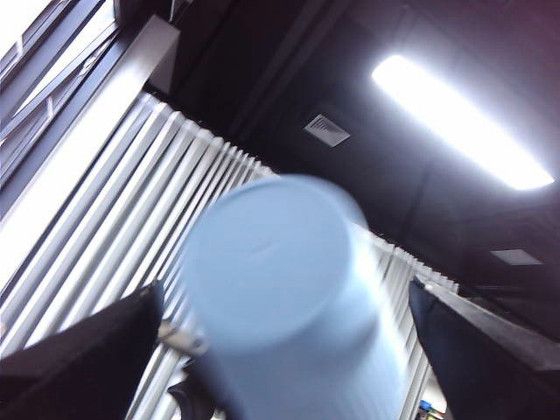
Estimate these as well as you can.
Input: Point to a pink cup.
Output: not in the image
